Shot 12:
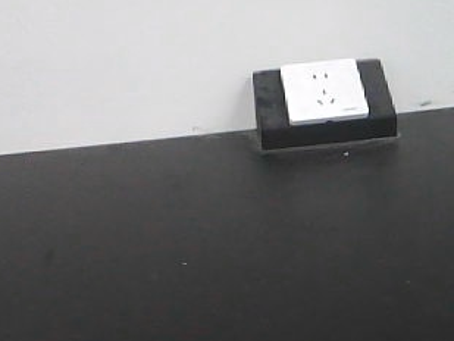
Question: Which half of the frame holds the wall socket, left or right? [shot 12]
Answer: right

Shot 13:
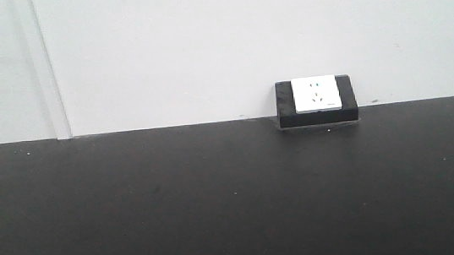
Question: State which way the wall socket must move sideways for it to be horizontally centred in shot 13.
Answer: left

